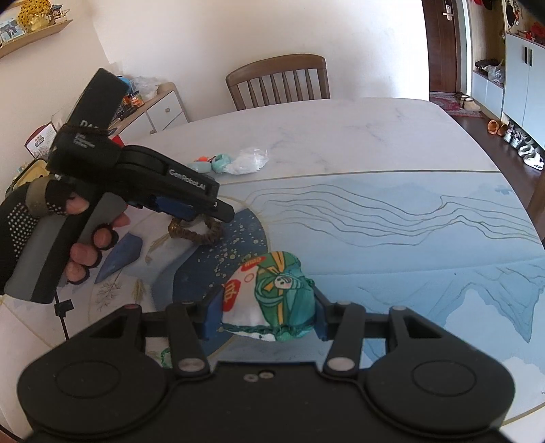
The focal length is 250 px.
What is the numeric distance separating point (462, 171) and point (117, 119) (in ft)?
4.283

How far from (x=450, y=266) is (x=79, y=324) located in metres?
0.420

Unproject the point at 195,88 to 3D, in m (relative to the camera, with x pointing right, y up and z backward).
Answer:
(-0.380, 0.759, -1.138)

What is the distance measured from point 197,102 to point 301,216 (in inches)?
48.29

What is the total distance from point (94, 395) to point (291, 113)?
527mm

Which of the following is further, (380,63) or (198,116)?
(198,116)

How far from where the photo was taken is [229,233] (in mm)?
284

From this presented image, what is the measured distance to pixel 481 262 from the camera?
17.3cm

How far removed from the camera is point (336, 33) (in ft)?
2.760

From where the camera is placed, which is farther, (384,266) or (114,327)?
(384,266)

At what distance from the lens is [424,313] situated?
0.545 feet

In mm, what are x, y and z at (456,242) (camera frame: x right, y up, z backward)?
(183, -10, -196)

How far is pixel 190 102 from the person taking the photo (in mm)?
1205

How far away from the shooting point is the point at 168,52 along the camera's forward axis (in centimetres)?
98.4

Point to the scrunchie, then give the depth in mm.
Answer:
(193, 234), 283 mm

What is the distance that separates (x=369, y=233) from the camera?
0.768 ft

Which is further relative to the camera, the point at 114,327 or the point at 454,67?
the point at 454,67

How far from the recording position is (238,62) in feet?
3.336
